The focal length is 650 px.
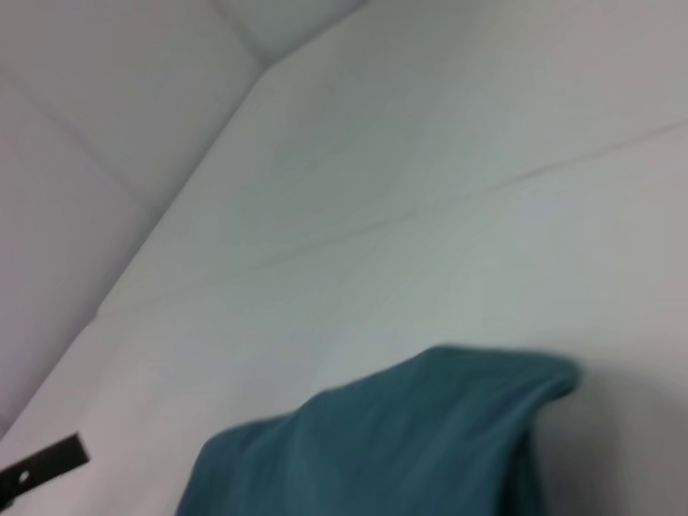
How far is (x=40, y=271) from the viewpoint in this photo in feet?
3.108

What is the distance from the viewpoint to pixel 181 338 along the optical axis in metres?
0.677

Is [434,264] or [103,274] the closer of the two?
[434,264]

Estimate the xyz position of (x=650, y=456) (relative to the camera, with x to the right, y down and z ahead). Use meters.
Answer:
(0.125, 0.081, 0.273)

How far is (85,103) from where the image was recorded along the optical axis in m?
1.024

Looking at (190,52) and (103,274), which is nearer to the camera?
(103,274)

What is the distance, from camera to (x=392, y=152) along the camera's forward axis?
2.095 feet

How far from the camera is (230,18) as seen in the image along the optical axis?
1219mm

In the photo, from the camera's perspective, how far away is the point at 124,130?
41.92 inches

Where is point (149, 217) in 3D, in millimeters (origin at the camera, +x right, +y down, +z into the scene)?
(-330, -71, 1079)

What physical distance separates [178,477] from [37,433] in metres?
0.367

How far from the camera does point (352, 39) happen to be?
3.316 ft

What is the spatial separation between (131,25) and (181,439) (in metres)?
0.803

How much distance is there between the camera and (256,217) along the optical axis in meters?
0.768

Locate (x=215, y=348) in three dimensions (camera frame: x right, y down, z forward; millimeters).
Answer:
(-125, 82, 608)

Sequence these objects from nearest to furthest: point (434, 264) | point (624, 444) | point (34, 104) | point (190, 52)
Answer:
point (624, 444) < point (434, 264) < point (34, 104) < point (190, 52)

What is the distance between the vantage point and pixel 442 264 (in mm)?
457

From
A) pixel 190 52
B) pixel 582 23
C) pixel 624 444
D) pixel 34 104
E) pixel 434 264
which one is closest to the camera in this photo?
pixel 624 444

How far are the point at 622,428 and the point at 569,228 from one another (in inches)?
5.63

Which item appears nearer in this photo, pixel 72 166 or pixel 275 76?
pixel 72 166

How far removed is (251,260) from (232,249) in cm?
6.6

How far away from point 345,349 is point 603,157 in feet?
0.706

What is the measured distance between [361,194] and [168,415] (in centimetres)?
26.8
